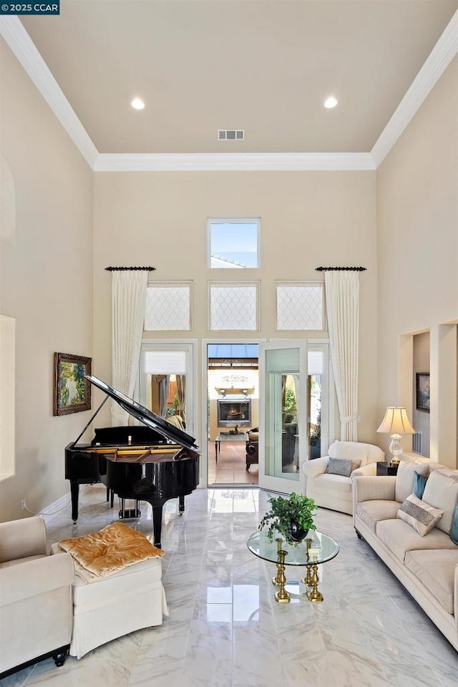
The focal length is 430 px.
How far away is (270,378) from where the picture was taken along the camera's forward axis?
23.3ft

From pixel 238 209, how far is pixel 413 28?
341 cm

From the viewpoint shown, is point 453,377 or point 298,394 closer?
point 453,377

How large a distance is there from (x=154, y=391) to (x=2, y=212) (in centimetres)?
373

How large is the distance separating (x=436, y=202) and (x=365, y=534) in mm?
3781

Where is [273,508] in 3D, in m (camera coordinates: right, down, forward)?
(0.38, 1.42, 3.73)

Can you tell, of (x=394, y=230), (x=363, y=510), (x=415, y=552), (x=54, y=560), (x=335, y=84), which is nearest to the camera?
(x=54, y=560)

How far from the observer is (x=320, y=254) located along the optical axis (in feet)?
23.7

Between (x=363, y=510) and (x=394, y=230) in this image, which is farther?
(x=394, y=230)

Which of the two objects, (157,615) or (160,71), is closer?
(157,615)

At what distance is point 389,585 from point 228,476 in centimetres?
433

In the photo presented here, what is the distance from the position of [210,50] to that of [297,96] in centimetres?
135

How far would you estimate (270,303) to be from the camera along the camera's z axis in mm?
7227

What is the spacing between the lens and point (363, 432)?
7.04 m

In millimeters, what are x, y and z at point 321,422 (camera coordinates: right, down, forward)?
(1523, 1300, 7141)

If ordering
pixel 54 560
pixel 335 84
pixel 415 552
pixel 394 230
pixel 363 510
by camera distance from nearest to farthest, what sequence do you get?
pixel 54 560
pixel 415 552
pixel 363 510
pixel 335 84
pixel 394 230

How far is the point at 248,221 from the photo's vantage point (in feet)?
24.1

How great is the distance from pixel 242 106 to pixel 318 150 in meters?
1.74

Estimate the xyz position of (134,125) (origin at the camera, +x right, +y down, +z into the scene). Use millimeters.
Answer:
(-1367, -3142, 6266)

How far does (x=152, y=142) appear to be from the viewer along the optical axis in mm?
6719

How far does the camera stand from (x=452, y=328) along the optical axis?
4.96 m

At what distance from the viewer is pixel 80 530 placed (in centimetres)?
506

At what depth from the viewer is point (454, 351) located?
4984mm
